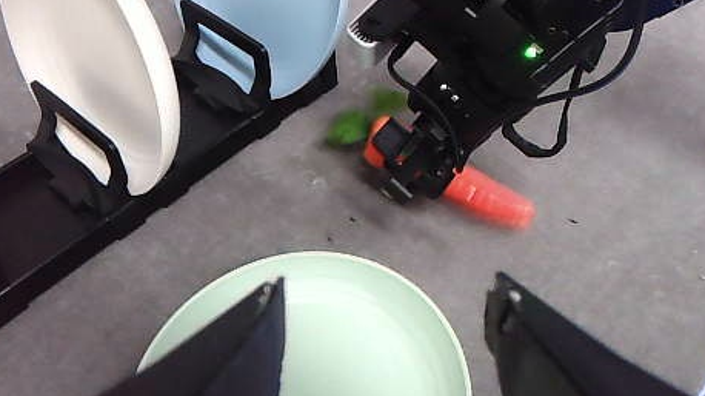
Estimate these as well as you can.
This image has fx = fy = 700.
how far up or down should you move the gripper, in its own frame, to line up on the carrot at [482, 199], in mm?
139 millimetres down
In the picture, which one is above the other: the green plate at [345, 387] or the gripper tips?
the gripper tips
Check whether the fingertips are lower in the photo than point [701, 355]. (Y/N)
N
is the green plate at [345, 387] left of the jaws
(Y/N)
Y
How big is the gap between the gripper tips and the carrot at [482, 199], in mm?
about 391 millimetres
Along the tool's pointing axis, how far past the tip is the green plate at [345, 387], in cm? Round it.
about 24 centimetres
